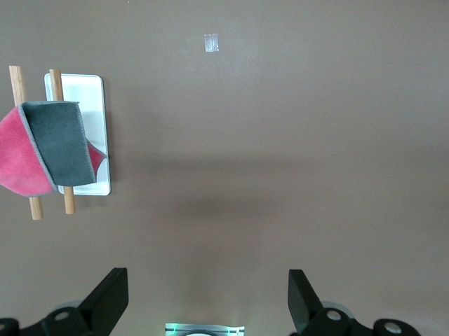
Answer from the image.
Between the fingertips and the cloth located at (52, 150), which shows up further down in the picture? the fingertips
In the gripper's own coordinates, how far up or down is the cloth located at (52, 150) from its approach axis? up by 7.1 cm
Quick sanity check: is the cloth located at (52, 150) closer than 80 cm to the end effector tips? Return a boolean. true
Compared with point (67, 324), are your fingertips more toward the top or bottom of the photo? top
